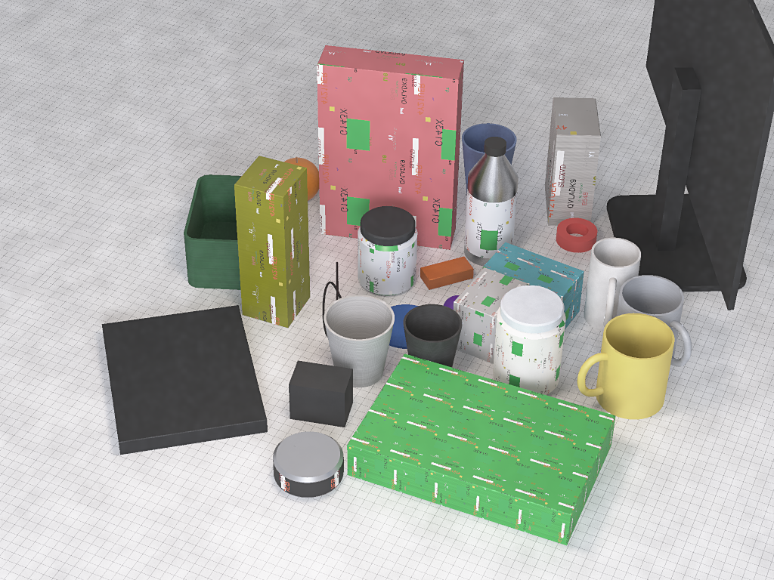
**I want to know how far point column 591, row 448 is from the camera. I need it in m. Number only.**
1.86

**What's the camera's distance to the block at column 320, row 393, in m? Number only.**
1.93

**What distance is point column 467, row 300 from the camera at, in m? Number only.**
2.03

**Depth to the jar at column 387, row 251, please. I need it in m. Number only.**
2.10

